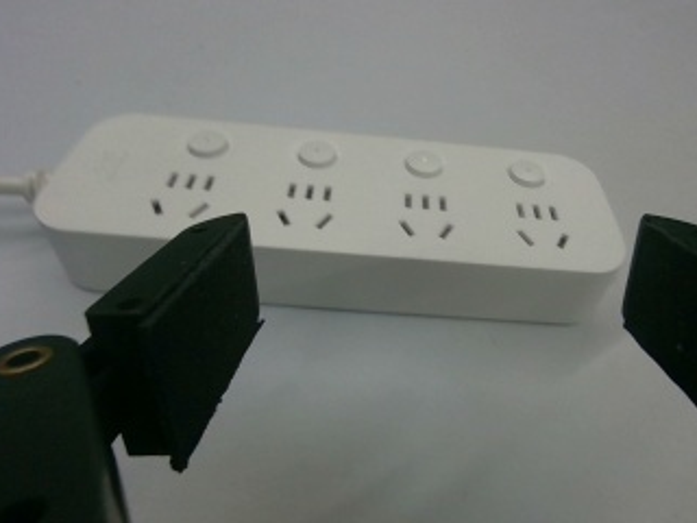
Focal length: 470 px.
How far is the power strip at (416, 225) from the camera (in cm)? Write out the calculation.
Actual size ≈ 20.2 cm
Edge pixels: (38, 196), (622, 242)
Size in the image = √((622 - 38)² + (242 - 196)²) = 586 px
Distance from the camera = focal length · actual size / size in the image = 470 · 20.2 / 586 = 16.2 cm
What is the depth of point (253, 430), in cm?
14.5
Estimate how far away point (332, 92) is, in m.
0.279
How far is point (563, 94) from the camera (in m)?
0.312
